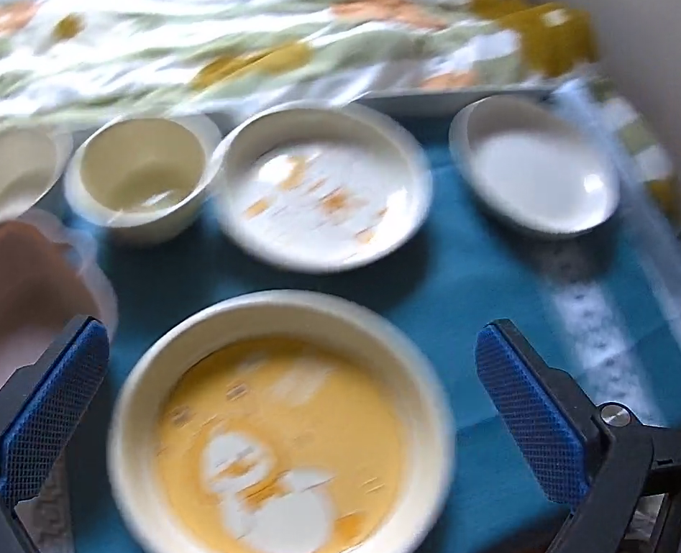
Not the pixel distance, the real one: how far is pixel (x=561, y=162) from pixel (x=513, y=362)? I need it in cm. -> 40.6 cm
Going by depth from the camera, is pixel (x=561, y=162) the nearer one relative to pixel (x=628, y=72)? (yes/no) -> yes
Along the viewing direction, how far away is pixel (x=60, y=183)? I need it in cm. -> 28.1 cm or so.
Tell me how far it is between pixel (x=628, y=72) and pixel (x=507, y=3). I need it in cm. -> Close to 37.7 cm.
What distance is pixel (x=98, y=503) from the camera at? I need it in cm. -> 22.8 cm from the camera.
Calculate the distance from pixel (x=98, y=503) to pixel (x=60, y=183). I need it in cm. -> About 23.3 cm, straight-line.
